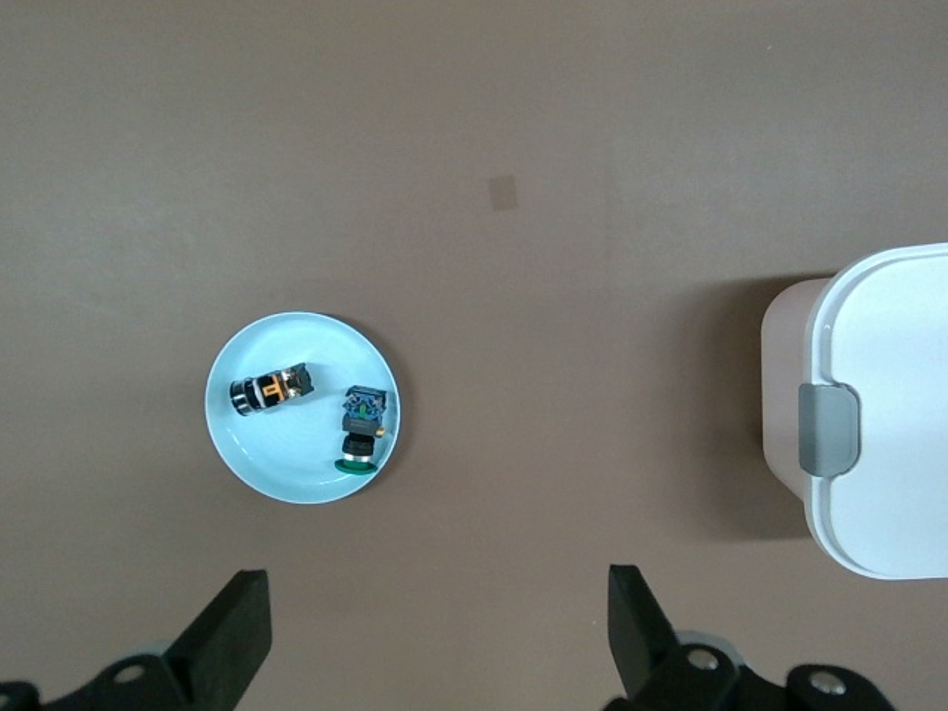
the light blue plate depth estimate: 55.7 cm
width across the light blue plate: 18.3 cm
